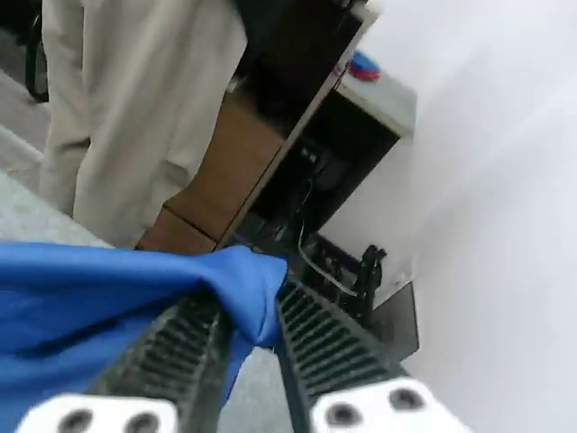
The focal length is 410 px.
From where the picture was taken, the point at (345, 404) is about 7.5 cm away.
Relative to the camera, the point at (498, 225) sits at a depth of 96.0 cm.
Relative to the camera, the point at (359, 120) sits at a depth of 115.4 cm.
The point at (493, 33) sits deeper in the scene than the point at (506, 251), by 19.8 cm.
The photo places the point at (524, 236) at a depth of 86.4 cm.
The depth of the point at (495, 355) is 76.7 cm.
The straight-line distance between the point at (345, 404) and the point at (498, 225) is 101.2 cm.
